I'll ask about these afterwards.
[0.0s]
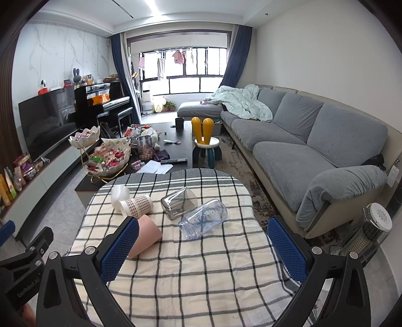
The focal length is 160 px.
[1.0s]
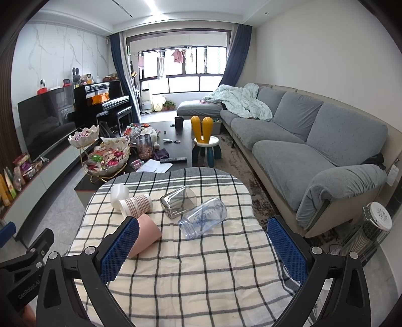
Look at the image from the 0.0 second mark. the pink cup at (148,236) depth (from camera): 33 cm
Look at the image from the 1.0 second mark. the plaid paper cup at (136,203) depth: 40 cm
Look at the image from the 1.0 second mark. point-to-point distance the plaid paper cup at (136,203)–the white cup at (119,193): 8 cm
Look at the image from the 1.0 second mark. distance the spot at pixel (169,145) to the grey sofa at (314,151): 116 cm
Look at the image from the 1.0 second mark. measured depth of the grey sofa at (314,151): 103 cm
